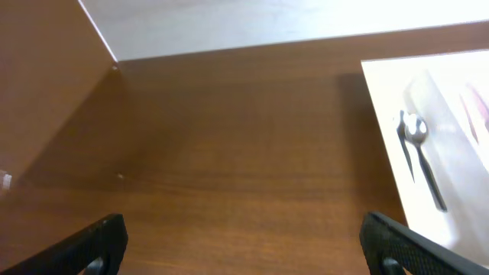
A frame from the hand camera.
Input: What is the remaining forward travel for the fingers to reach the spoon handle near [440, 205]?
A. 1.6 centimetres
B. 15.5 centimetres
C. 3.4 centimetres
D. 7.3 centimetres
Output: B
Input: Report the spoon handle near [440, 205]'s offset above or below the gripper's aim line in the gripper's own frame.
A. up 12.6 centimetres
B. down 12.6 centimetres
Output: B
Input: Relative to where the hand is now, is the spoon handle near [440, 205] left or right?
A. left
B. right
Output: B
